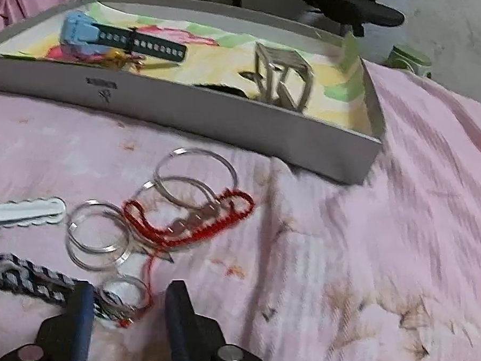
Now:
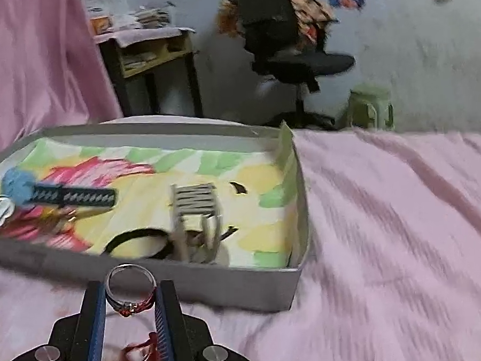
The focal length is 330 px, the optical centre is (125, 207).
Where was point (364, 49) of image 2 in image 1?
[415, 12]
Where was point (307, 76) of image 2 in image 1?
[354, 18]
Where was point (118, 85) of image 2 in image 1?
out of view
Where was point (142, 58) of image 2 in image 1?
out of view
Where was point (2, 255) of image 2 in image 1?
[60, 89]
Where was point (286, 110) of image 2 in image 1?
hidden
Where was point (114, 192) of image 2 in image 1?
[184, 48]
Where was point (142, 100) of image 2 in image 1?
hidden
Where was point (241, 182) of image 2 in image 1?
hidden
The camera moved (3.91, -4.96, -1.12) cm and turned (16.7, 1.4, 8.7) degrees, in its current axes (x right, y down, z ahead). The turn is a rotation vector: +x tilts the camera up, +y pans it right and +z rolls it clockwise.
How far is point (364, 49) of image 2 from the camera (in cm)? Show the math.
Match in image 1: (415, 12)
Lens distortion: too large to triangulate
Depth ≈ 141.1 cm
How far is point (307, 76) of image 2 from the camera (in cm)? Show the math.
Match in image 1: (354, 18)
Lens distortion: too large to triangulate
Depth ≈ 128.3 cm
